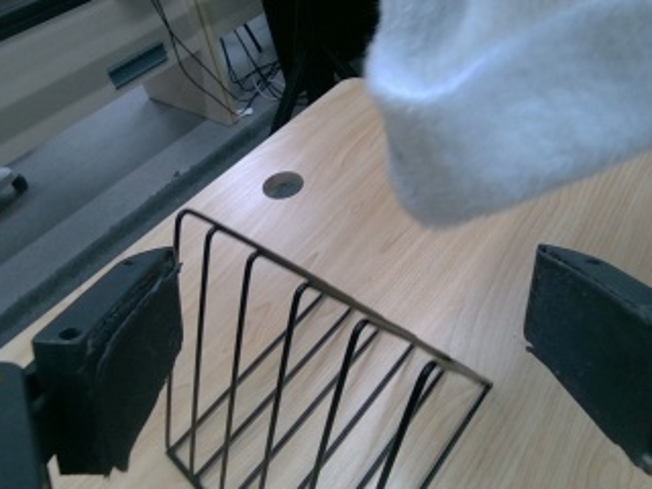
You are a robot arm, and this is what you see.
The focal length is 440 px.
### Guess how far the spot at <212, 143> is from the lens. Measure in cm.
167.5 centimetres

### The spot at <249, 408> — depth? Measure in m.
0.341 metres

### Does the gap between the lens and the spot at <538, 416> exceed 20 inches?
Nope

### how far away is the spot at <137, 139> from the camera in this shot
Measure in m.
1.766 metres

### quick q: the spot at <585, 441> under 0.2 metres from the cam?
Nope

